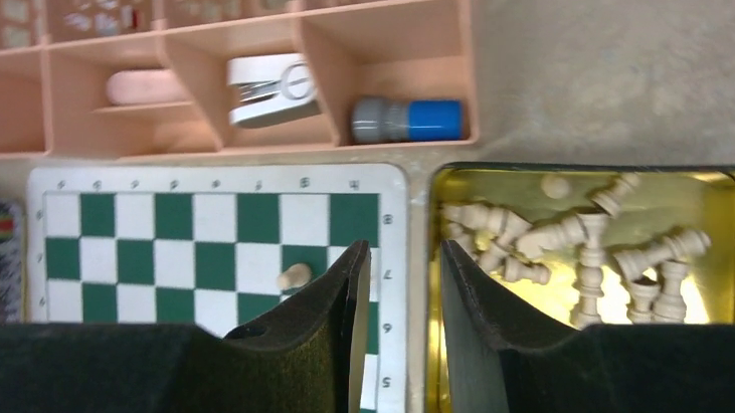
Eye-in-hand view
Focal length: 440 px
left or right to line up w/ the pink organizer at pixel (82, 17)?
I'd say left.
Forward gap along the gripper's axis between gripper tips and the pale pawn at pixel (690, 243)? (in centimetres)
4.9 cm or so.
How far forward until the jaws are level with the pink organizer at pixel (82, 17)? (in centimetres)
Approximately 18.0 cm.
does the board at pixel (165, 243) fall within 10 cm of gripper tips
nope
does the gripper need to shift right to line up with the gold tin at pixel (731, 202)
yep
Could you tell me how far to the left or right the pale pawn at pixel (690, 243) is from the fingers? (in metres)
Roughly 0.154 m right.
